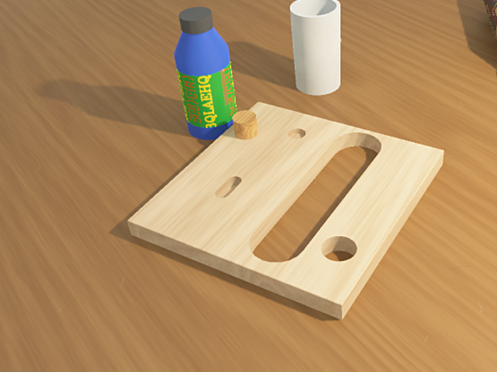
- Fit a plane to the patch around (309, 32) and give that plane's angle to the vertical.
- 1°
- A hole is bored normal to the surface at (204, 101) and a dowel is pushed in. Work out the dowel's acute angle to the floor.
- 0°
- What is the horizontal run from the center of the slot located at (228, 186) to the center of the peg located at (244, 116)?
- 82mm
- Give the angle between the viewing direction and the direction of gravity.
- 51°
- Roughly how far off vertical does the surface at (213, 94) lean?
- 0°
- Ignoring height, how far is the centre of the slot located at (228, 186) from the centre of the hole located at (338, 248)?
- 122mm
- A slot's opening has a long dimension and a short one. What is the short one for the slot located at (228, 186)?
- 13mm
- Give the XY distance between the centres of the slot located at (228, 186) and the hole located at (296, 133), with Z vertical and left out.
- 97mm
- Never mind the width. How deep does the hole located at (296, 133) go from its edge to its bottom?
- 6mm
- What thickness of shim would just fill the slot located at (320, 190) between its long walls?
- 45mm
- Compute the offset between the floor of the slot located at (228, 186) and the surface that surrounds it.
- 10mm
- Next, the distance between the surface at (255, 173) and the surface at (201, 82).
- 105mm
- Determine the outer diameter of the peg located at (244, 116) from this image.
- 23mm
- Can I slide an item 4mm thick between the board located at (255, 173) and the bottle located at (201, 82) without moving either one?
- Yep
